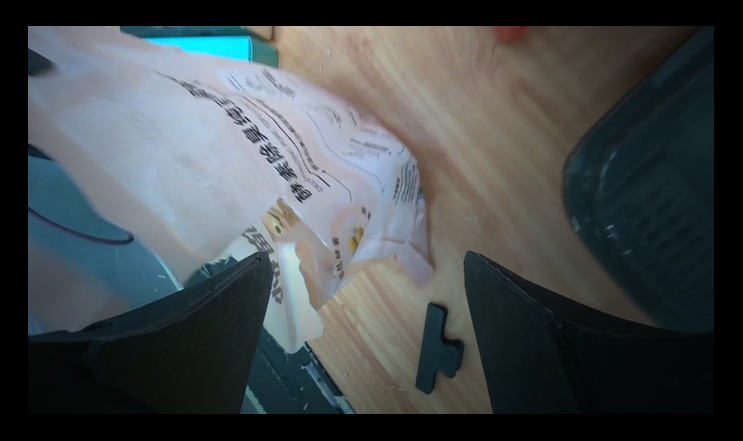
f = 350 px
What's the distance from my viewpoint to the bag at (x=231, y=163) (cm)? About 16.0 cm.
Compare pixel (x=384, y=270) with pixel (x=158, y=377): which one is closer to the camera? Pixel (x=158, y=377).
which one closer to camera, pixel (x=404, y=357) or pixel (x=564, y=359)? Pixel (x=564, y=359).
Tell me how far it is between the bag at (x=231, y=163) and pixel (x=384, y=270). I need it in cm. About 25.4 cm.
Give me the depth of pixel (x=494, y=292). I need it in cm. About 11.1 cm.
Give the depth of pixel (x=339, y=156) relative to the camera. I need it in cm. About 22.7 cm.
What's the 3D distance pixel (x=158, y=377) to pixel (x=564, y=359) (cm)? About 8.4 cm.
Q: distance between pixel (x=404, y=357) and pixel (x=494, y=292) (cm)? About 31.1 cm.
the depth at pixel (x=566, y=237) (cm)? About 31.9 cm.
